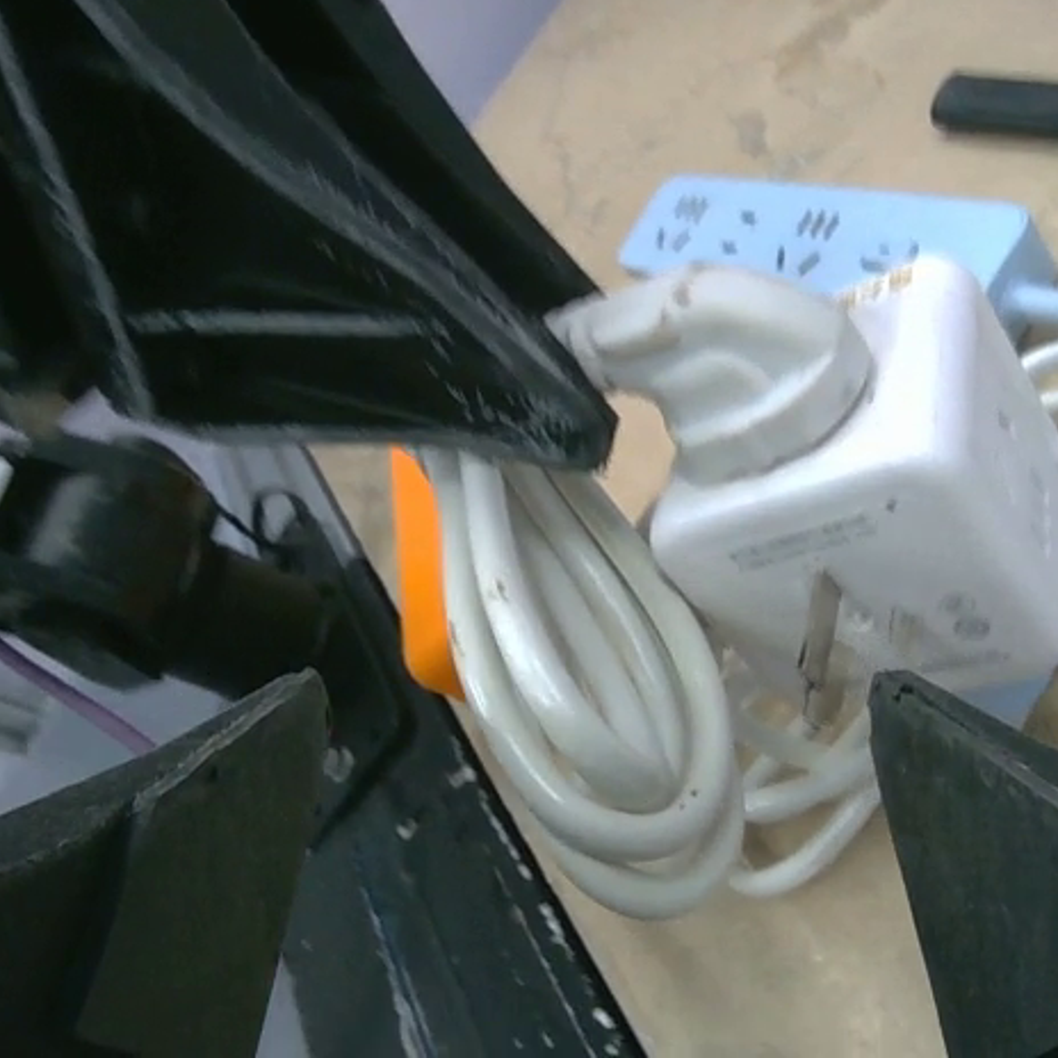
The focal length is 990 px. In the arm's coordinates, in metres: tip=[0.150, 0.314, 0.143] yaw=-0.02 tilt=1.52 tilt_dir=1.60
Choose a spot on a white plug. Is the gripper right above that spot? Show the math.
White plug: pixel (910, 500)
Spot straight below the gripper: (598, 699)
Offset right in the picture ≈ 0.047 m
Offset up in the picture ≈ 0.022 m
Picture right, in the arm's axes = (cos(yaw), sin(yaw)) = (cos(-0.02), sin(-0.02)) = (1.000, -0.020)
Picture up, in the arm's axes = (-sin(yaw), cos(yaw)) = (0.020, 1.000)
Move = offset right × picture right + offset up × picture up = 0.047 × (1.000, -0.020) + 0.022 × (0.020, 1.000) = (0.047, 0.021) m
Target = tip + move = (0.150, 0.314) + (0.047, 0.021) = (0.197, 0.335) m
Distance to move = √(0.047² + 0.021²) = 0.051 m
Lined up (within 0.02 m)? 0.051 ≥ 0.02, so no
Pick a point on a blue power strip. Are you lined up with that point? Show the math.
Blue power strip: pixel (817, 235)
Spot straight below the gripper: (598, 699)
Offset right in the picture ≈ 0.015 m
Offset up in the picture ≈ 0.190 m
Picture right, in the arm's axes = (cos(yaw), sin(yaw)) = (cos(-0.02), sin(-0.02)) = (1.000, -0.020)
Picture up, in the arm's axes = (-sin(yaw), cos(yaw)) = (0.020, 1.000)
Move = offset right × picture right + offset up × picture up = 0.015 × (1.000, -0.020) + 0.190 × (0.020, 1.000) = (0.019, 0.190) m
Target = tip + move = (0.150, 0.314) + (0.019, 0.190) = (0.169, 0.504) m
Distance to move = √(0.019² + 0.190²) = 0.191 m
Lined up (within 0.02 m)? 0.191 ≥ 0.02, so no
